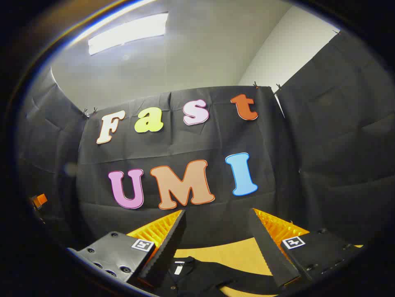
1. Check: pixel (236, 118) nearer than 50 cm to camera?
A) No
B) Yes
A
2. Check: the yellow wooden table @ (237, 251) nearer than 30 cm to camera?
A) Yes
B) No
B
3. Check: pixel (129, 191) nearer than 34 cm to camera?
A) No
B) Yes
A
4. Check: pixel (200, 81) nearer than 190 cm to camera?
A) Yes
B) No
B
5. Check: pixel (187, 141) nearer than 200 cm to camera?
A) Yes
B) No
A
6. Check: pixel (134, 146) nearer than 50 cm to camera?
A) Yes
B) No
B
